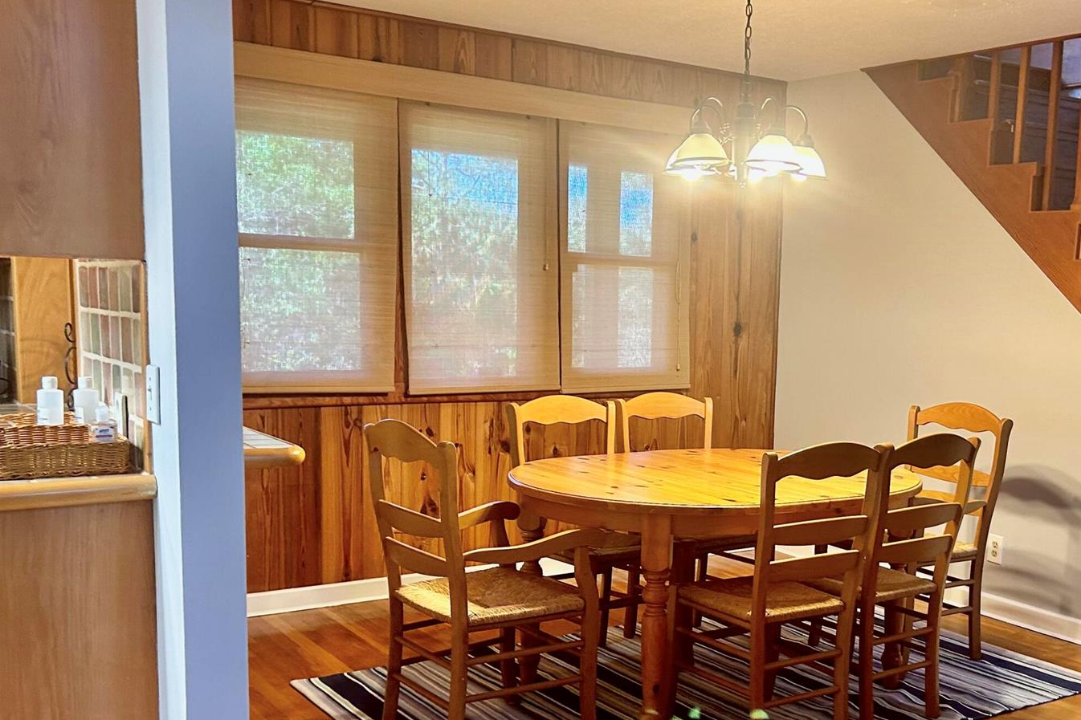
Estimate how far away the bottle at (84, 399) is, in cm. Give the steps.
Opposite edges: (85, 375), (85, 424)
Physical size: about 11.0 cm
Apparent size = 424 - 375 = 49 px
Focal length: about 1230 px
Depth = focal length * physical size / apparent size = 1230 * 11.0 / 49 = 276.1 cm
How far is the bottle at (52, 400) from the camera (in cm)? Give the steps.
Opposite edges: (50, 375), (50, 425)
Physical size: about 11.3 cm
Apparent size = 425 - 375 = 50 px
Depth = focal length * physical size / apparent size = 1230 * 11.3 / 50 = 278.0 cm
